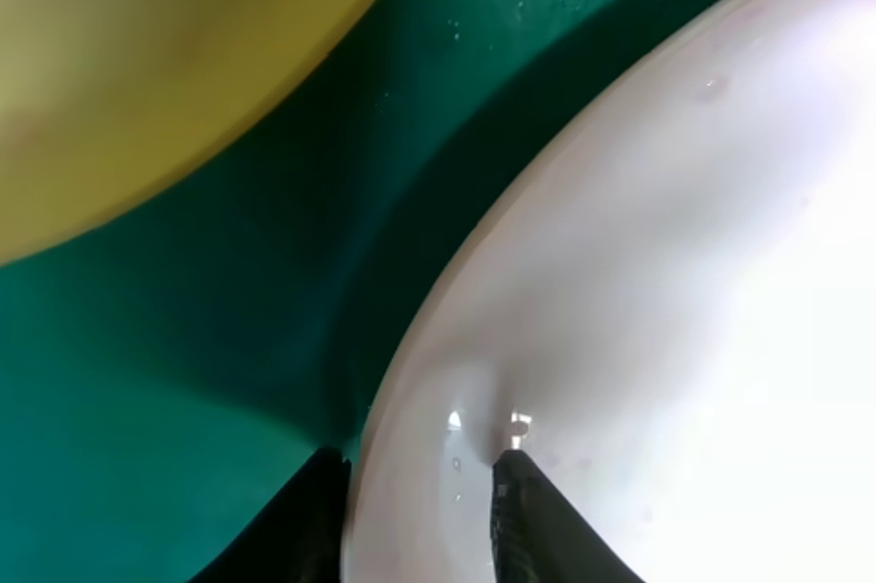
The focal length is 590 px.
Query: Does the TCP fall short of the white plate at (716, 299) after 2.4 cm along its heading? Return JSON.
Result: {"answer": false}
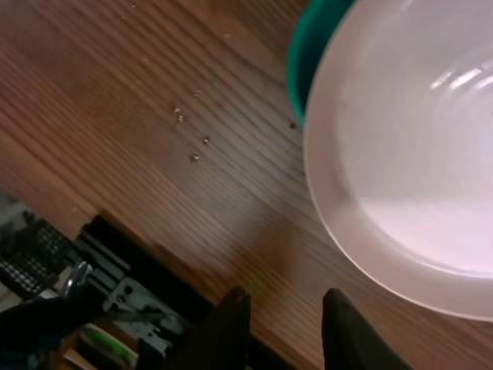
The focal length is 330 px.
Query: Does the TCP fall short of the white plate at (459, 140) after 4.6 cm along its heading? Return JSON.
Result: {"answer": true}
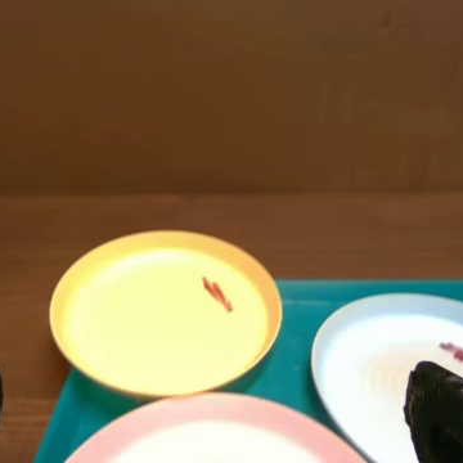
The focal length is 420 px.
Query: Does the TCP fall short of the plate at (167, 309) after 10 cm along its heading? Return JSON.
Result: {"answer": true}
